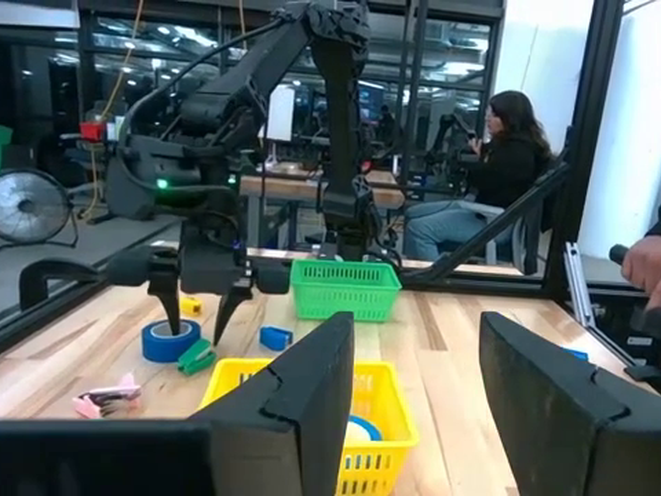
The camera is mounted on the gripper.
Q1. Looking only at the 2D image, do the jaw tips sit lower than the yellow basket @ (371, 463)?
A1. no

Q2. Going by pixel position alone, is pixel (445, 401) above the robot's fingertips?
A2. no

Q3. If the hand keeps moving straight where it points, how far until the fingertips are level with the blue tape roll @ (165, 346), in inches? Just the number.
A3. 12.4

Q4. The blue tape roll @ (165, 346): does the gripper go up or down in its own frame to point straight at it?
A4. down

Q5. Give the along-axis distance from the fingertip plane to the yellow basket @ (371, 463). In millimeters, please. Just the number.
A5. 141

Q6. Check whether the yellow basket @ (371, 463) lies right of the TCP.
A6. no

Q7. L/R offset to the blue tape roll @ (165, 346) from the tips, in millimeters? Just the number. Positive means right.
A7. -239

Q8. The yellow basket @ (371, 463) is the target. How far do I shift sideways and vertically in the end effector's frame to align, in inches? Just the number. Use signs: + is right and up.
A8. (-0.6, -7.3)

